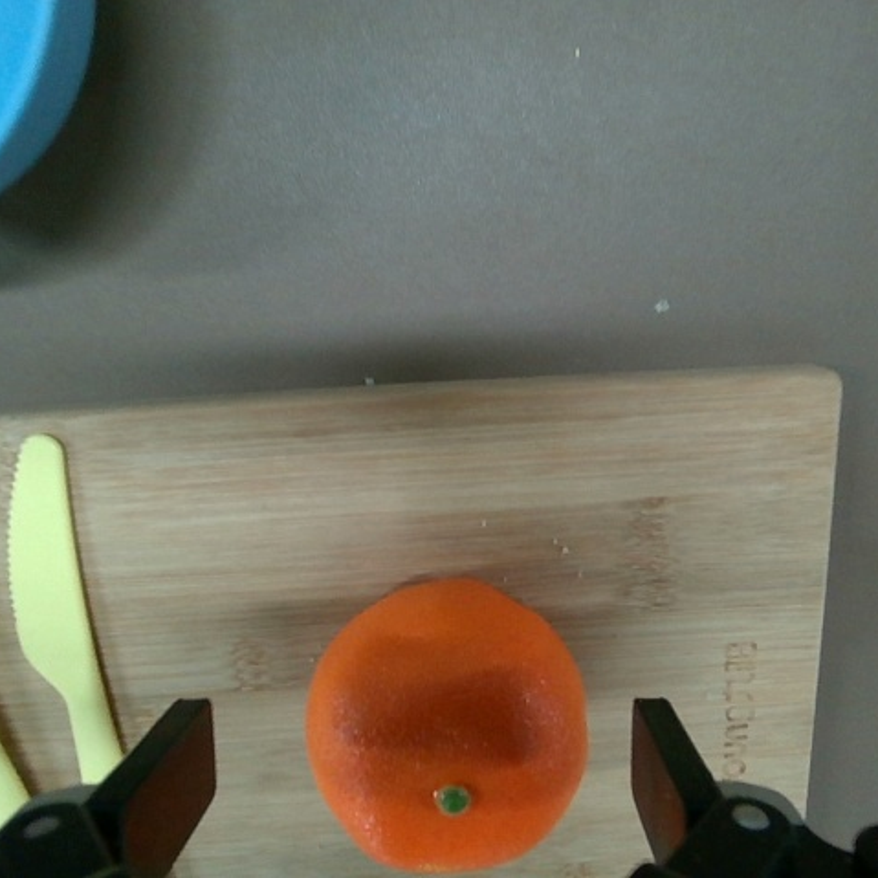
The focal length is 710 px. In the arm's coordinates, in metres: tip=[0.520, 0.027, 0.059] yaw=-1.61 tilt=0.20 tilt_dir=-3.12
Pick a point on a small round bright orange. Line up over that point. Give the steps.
Small round bright orange: pixel (448, 726)
Where the gripper would land: (425, 707)
Offset right in the picture: about 0.005 m
Offset up in the picture: about -0.005 m
Picture right, in the arm's axes = (cos(yaw), sin(yaw)) = (cos(-1.61), sin(-1.61)) = (-0.039, -0.999)
Picture up, in the arm's axes = (-sin(yaw), cos(yaw)) = (0.999, -0.039)
Move = offset right * picture right + offset up * picture up = 0.005 * (-0.039, -0.999) + (-0.005) * (0.999, -0.039) = (-0.005, -0.005) m
Target = tip + move = (0.520, 0.027) + (-0.005, -0.005) = (0.515, 0.022) m
Length of the move = sqrt((-0.005)^2 + (-0.005)^2) = 0.007 m
Lined up to begin with (within 0.02 m)? 0.007 < 0.02, so yes
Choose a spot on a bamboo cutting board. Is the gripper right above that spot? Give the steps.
Bamboo cutting board: pixel (684, 495)
Where the gripper would land: (425, 707)
Offset right in the picture: about 0.075 m
Offset up in the picture: about 0.031 m
Picture right, in the arm's axes = (cos(yaw), sin(yaw)) = (cos(-1.61), sin(-1.61)) = (-0.039, -0.999)
Picture up, in the arm's axes = (-sin(yaw), cos(yaw)) = (0.999, -0.039)
Move = offset right * picture right + offset up * picture up = 0.075 * (-0.039, -0.999) + 0.031 * (0.999, -0.039) = (0.028, -0.076) m
Target = tip + move = (0.520, 0.027) + (0.028, -0.076) = (0.548, -0.049) m
Length of the move = sqrt(0.028^2 + (-0.076)^2) = 0.081 m
Lined up (within 0.02 m)? 0.081 >= 0.02, so no
